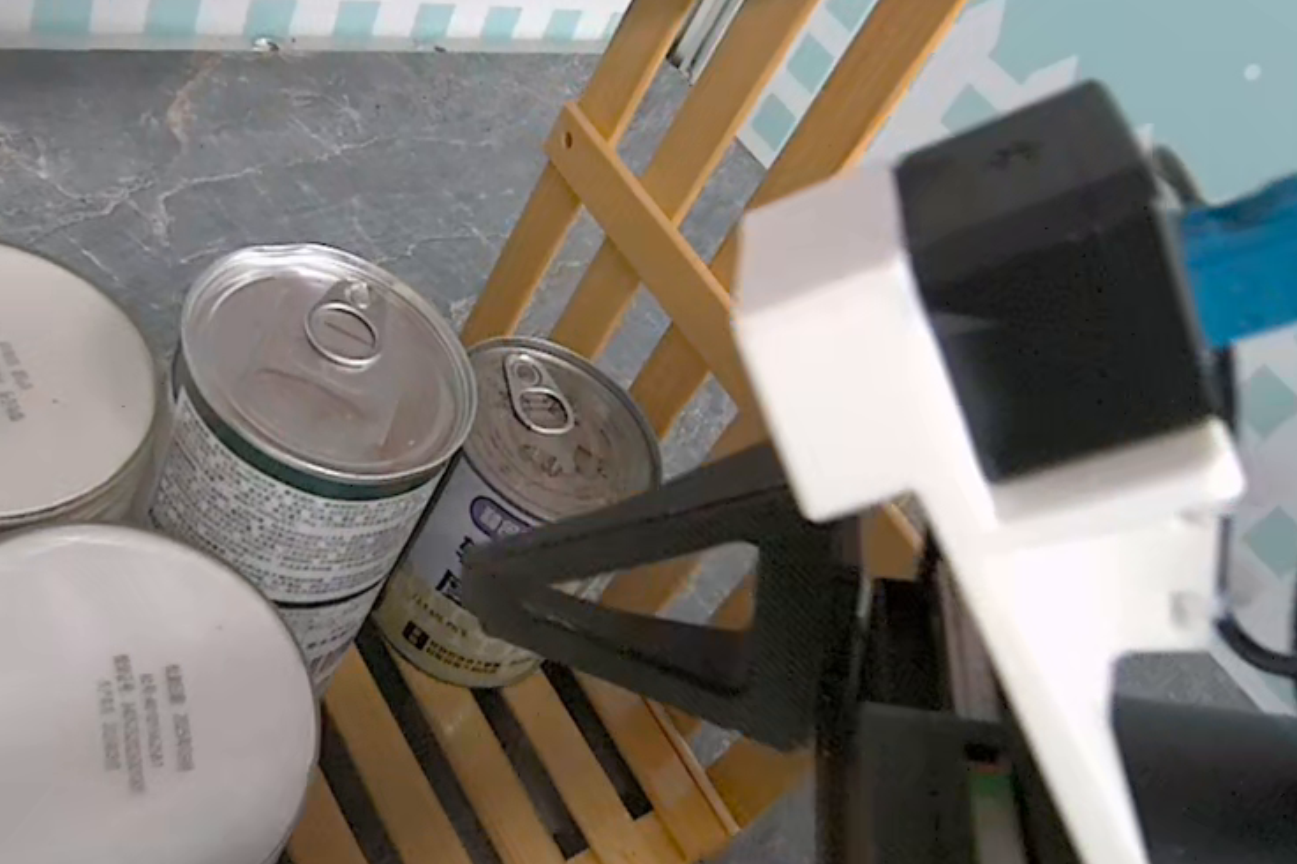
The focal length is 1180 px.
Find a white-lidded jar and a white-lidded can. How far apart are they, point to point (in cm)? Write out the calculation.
White-lidded jar: pixel (87, 723), depth ≈ 22.4 cm
White-lidded can: pixel (321, 371), depth ≈ 29.1 cm
Difference across the image ≈ 7.3 cm
Depth difference = 29.1 − 22.4 = 6.7 cm
Distance = √(difference across the image² + depth difference²) = √(7.3² + 6.7²) = 9.9 cm
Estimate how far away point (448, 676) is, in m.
0.390
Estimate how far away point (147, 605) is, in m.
0.245
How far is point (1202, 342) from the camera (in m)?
0.120
